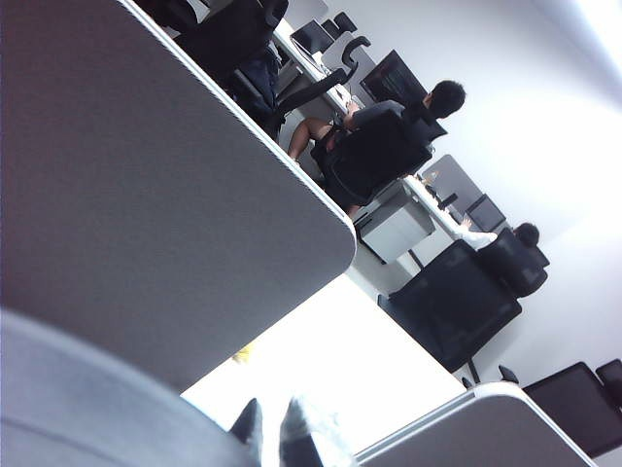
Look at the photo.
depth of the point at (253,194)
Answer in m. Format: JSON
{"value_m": 0.33}
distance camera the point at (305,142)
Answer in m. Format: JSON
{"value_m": 3.39}
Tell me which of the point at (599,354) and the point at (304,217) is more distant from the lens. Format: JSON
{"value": "point at (599,354)"}
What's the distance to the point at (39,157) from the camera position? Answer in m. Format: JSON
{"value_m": 0.33}
